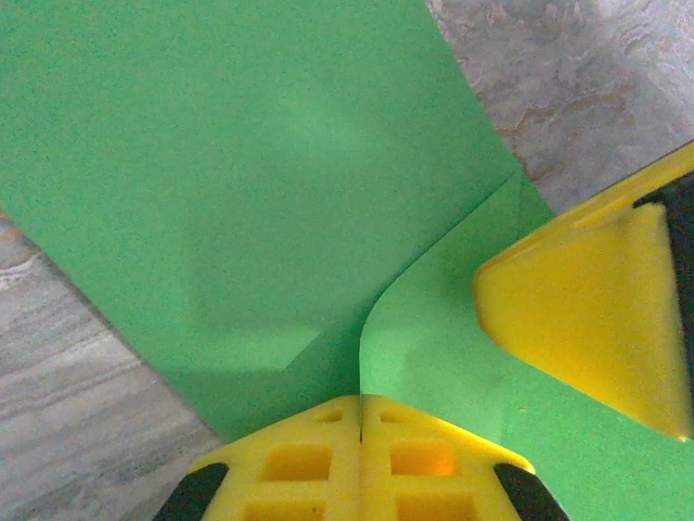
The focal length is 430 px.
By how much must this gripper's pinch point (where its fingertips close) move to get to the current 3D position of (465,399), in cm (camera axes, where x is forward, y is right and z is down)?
(1.1, 2.6, -0.1)

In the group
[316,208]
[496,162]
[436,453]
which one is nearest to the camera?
[436,453]

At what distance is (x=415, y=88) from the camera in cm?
10.2

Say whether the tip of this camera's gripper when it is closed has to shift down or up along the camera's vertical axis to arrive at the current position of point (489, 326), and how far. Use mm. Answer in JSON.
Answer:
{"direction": "up", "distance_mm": 21}

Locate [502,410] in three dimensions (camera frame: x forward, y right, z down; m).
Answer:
(0.109, 0.039, 0.038)

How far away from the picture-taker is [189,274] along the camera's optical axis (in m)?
0.079

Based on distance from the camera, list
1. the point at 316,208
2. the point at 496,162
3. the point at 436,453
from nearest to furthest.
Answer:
the point at 436,453, the point at 316,208, the point at 496,162

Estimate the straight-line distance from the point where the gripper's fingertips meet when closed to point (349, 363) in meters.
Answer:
0.013

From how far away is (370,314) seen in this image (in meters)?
0.096

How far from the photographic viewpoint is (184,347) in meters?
0.079

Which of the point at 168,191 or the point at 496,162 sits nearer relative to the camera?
the point at 168,191

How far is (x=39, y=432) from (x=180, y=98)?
0.204 feet

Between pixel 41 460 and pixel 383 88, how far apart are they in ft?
0.320

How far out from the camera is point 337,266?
9.3 cm

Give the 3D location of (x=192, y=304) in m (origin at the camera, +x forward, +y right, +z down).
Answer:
(0.080, -0.030, 0.008)

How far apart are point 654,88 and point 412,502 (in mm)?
160

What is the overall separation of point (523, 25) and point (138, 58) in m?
0.100

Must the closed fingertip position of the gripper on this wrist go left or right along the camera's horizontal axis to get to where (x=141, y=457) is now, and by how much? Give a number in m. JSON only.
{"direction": "left", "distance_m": 0.039}

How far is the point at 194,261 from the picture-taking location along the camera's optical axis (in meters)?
0.080

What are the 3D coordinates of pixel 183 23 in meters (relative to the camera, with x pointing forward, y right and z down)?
(0.079, -0.032, -0.044)

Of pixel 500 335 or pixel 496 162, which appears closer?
pixel 500 335

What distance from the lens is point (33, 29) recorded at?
0.225 feet

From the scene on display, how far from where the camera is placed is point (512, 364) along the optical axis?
110mm

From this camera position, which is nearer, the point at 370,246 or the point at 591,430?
the point at 370,246

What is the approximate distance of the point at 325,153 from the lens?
9.2cm

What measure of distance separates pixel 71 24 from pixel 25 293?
1.79 inches
